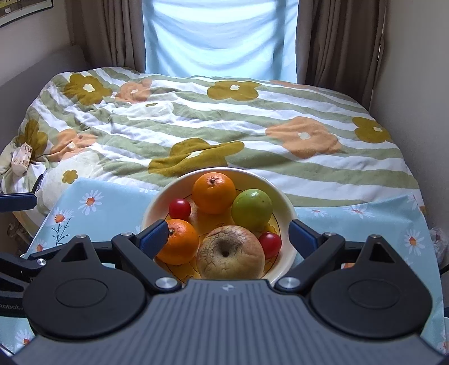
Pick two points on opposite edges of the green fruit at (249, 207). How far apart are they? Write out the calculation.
True span ≈ 5.2 cm
Opposite edges: (234, 200), (270, 217)
Span in the image = sqrt((270 - 234)^2 + (217 - 200)^2) = 40 px
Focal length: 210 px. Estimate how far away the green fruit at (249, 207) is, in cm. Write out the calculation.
Depth = focal length * true span / span in the image = 210 * 5.2 / 40 = 27.3 cm
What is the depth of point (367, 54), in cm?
93.7
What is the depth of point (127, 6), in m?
0.958
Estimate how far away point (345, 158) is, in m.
0.649
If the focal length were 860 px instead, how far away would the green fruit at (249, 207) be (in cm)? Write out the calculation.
Depth = focal length * true span / span in the image = 860 * 5.2 / 40 = 111.8 cm
